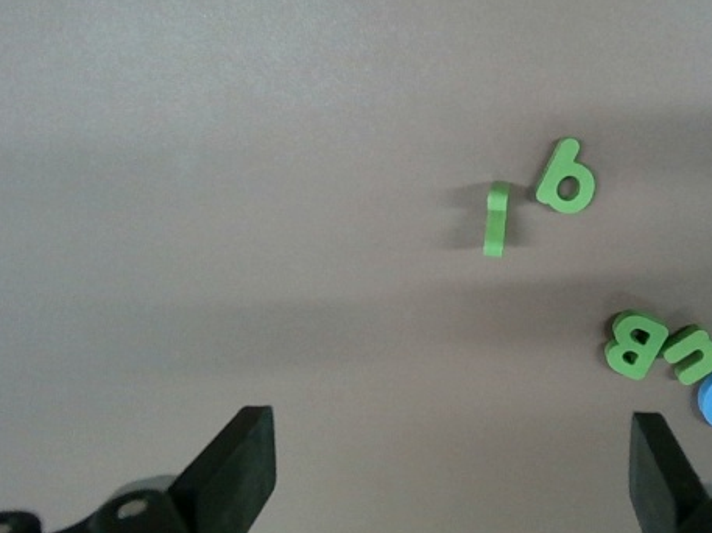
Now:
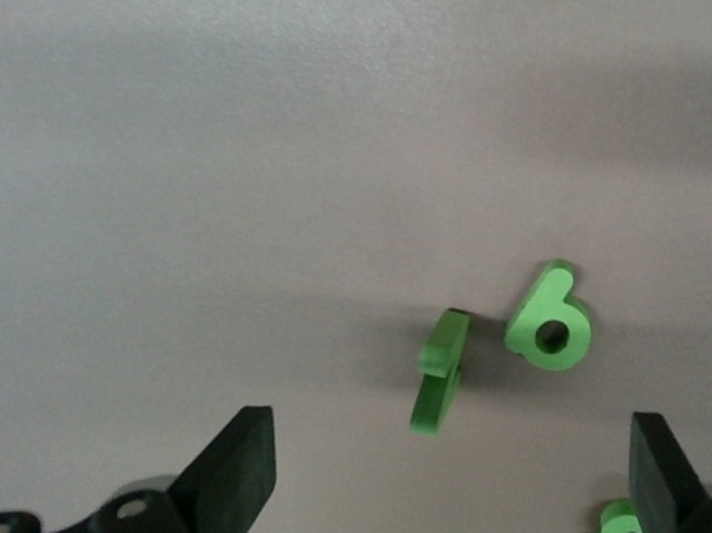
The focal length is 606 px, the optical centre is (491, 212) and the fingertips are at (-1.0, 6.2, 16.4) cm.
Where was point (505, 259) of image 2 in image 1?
[529, 141]
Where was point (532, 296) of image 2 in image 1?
[553, 160]
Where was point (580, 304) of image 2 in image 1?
[584, 165]
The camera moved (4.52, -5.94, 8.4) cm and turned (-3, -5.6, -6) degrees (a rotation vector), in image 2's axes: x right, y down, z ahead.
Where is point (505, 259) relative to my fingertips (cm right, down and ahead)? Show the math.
Same point in image 1: (529, 141)
Lens distortion: small
Without the rotation = (529, 141) rotated by (3, 5.6, 6) degrees = (599, 115)
Parallax in y = 115 - 259 = -144 px
Pixels from centre = 115 - 212 = -97 px
Depth = (focal length * move down - pixels from centre * move ahead) / parallax = (606 * (-5.94) - (-97) * 8.4) / (-144) = (-3599.64 - (-814.8)) / (-144) = -2784.84 / (-144) = 19.3 cm
Right of the camera = (x - centre x) * depth / focal length = (505 - 491) * 19.3 / 606 = 0.4 cm
Down from the camera = (y - centre y) * depth / focal length = (259 - 212) * 19.3 / 606 = 1.5 cm
Offset = (right, down, depth) - fingertips = (0.4, 1.5, 19.3) - (-1.0, 6.2, 16.4) = (1.4, -4.7, 2.9) cm
Would closing now pinch that exact spot? no
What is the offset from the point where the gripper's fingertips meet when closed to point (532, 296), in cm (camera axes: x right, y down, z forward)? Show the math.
Same point in image 1: (553, 160)
Lens distortion: small
Without the rotation = (553, 160) rotated by (3, 5.6, 6) degrees = (621, 137)
Parallax in y = 137 - 296 = -159 px
Pixels from centre = 137 - 212 = -75 px
Depth = (focal length * move down - pixels from centre * move ahead) / parallax = (606 * (-5.94) - (-75) * 8.4) / (-159) = (-3599.64 - (-630)) / (-159) = -2969.64 / (-159) = 18.7 cm
Right of the camera = (x - centre x) * depth / focal length = (532 - 491) * 18.7 / 606 = 1.3 cm
Down from the camera = (y - centre y) * depth / focal length = (296 - 212) * 18.7 / 606 = 2.6 cm
Offset = (right, down, depth) - fingertips = (1.3, 2.6, 18.7) - (-1.0, 6.2, 16.4) = (2.3, -3.6, 2.3) cm
Would closing now pinch that exact spot? no
